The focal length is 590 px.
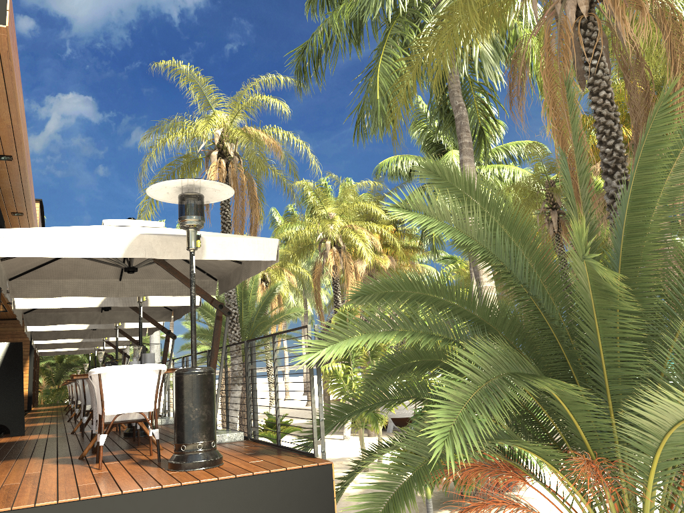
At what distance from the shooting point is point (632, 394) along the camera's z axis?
15.4ft

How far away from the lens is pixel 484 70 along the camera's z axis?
11959 mm

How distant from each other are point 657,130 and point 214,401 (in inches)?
144

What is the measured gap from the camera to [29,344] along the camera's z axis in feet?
64.1

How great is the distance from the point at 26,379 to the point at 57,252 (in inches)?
676

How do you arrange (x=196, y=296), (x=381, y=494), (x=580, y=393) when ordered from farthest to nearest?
(x=196, y=296)
(x=580, y=393)
(x=381, y=494)

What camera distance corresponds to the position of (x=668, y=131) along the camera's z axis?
3762mm

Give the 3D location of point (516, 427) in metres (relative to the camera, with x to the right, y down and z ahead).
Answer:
(1.47, 1.54, 5.00)

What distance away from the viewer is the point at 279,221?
47.0 meters

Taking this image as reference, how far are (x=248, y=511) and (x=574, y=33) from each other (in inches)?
292

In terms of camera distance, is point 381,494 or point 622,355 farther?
point 622,355

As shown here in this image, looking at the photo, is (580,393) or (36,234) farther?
(36,234)

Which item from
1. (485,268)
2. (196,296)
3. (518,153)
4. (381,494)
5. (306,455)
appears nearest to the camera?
(381,494)

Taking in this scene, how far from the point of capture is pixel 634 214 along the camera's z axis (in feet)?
14.2

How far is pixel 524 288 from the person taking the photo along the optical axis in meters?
4.73

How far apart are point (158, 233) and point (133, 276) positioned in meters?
2.19

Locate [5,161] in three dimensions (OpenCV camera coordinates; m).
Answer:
(-3.50, -0.87, 6.15)

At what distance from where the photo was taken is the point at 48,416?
14202 millimetres

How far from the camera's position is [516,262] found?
187 inches

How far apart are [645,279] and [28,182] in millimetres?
6449

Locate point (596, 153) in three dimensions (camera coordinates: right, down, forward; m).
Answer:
(8.06, -2.92, 18.79)

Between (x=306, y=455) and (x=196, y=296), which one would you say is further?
(x=196, y=296)

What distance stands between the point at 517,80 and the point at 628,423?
529 centimetres
